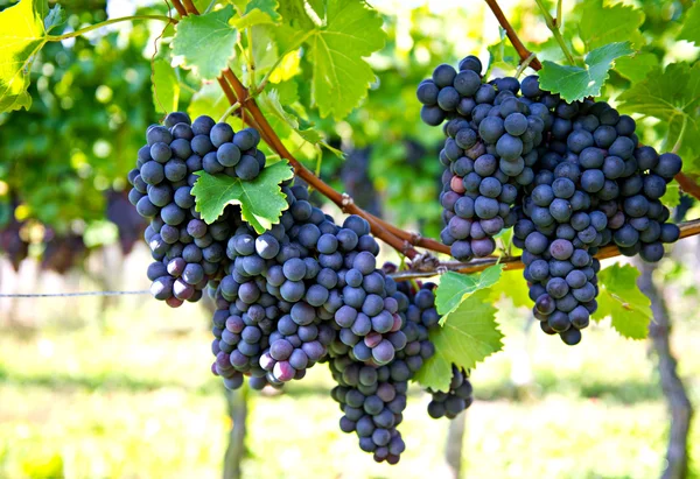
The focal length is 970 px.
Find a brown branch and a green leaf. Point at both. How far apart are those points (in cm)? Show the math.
Brown branch: at (309, 176), depth ≈ 61.9 cm
Green leaf: at (244, 195), depth ≈ 55.6 cm
Difference in the image plane ≈ 3.8 cm
Depth difference = 61.9 - 55.6 = 6.3 cm
Straight-line distance = sqrt(difference in the image plane^2 + depth difference^2) = sqrt(3.8^2 + 6.3^2) = 7.4 cm
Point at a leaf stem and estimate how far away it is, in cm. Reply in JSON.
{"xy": [105, 23], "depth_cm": 56.1}
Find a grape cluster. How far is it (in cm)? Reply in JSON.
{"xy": [284, 284], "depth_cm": 56.3}
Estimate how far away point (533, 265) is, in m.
0.585
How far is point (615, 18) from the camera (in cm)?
66.0
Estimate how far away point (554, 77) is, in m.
0.563
